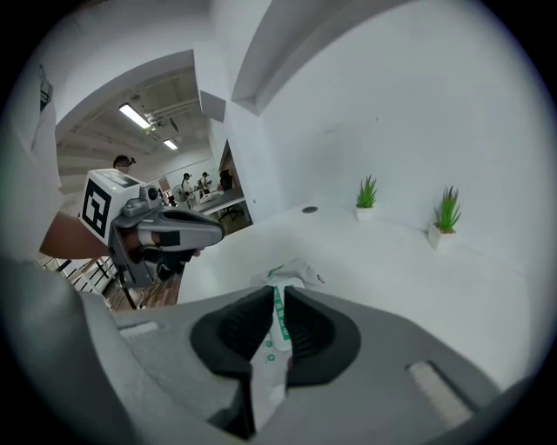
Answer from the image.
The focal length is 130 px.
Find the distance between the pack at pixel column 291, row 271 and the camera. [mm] 222
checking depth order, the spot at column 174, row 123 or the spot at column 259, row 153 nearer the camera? spot at column 259, row 153
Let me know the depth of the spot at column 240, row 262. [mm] 342
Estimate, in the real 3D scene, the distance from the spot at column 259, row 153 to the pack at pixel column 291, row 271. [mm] 895
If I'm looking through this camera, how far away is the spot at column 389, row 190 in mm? 299
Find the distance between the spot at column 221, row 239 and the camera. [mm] 166
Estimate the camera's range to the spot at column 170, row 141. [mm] 3377
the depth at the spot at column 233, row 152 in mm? 1021
